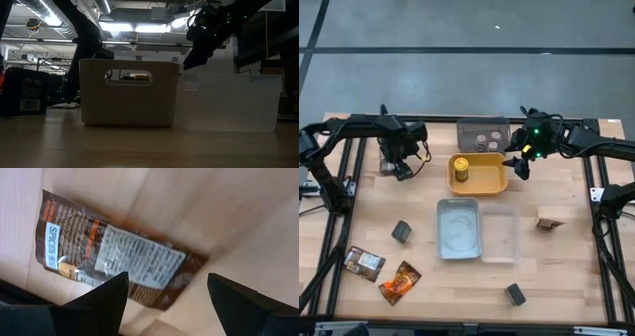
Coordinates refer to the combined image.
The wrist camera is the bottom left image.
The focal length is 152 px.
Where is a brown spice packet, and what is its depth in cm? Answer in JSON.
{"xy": [112, 259], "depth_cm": 13.3}
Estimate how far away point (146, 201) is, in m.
0.103
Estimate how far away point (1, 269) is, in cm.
16.4
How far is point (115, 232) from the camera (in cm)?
11.9
